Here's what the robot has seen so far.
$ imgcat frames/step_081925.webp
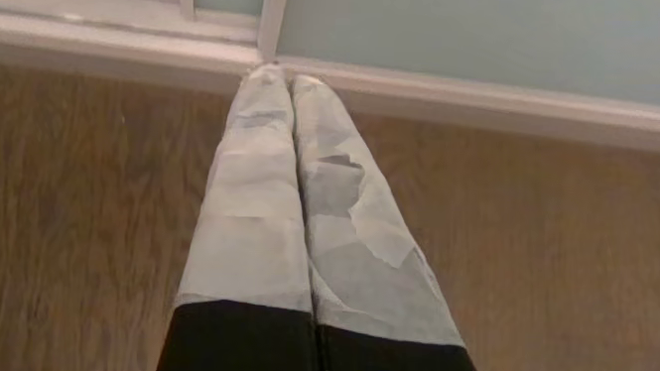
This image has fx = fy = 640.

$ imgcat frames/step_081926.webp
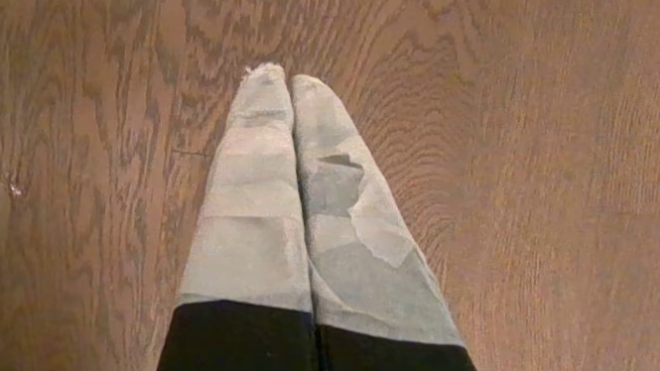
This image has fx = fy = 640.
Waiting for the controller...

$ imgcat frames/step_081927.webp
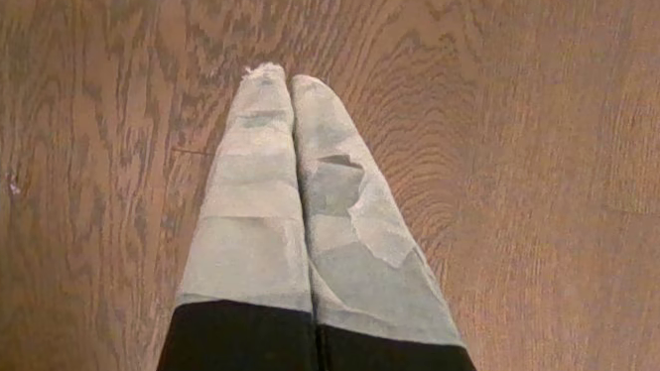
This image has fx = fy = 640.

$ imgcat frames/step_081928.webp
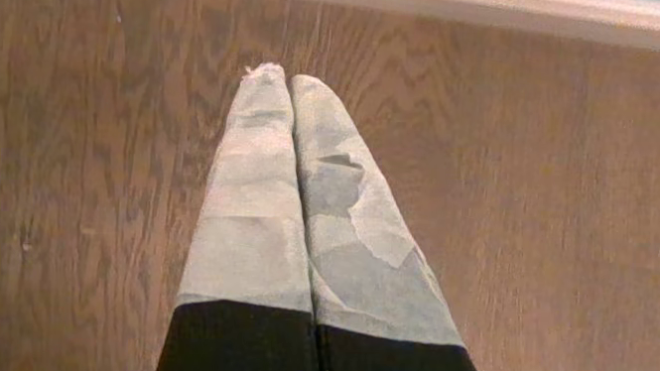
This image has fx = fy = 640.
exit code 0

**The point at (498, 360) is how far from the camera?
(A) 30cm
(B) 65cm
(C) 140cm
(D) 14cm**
(B)

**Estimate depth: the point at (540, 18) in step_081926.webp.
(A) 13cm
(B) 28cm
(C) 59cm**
(C)

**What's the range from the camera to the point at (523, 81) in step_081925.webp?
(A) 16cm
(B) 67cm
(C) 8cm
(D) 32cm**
(B)

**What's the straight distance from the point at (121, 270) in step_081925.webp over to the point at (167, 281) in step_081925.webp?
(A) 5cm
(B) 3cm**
(A)

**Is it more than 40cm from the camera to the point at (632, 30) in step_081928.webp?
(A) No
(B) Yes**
(B)

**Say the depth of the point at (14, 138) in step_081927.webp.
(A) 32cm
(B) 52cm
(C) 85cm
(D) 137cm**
(B)

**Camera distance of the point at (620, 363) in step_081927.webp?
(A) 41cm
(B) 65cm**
(B)

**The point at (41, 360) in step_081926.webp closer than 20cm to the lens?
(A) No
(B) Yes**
(A)

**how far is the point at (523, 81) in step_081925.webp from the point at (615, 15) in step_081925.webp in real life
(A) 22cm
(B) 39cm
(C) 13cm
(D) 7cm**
(C)

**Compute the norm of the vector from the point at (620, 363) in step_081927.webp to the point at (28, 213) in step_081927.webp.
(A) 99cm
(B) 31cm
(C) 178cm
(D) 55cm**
(D)

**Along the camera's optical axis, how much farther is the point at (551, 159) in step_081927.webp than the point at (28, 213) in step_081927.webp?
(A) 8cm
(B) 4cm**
(A)

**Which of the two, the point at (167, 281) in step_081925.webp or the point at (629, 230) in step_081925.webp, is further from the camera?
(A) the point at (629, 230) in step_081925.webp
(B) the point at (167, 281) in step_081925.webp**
(A)

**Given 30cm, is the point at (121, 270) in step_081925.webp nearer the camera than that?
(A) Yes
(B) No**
(B)

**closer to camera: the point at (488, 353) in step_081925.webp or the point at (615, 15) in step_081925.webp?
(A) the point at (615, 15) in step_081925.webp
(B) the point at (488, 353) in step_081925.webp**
(A)

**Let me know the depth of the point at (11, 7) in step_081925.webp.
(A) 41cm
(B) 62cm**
(B)

